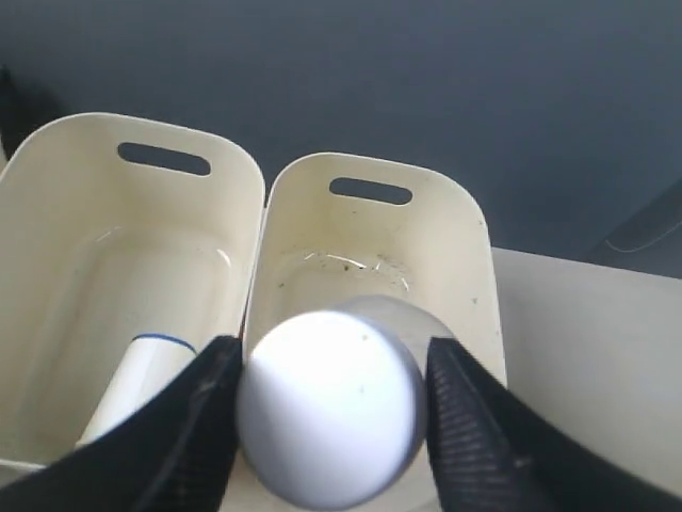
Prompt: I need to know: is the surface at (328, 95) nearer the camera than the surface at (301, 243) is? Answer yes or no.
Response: no

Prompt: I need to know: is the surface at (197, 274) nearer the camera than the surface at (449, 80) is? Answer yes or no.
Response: yes

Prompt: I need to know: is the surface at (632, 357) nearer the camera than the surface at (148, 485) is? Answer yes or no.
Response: no

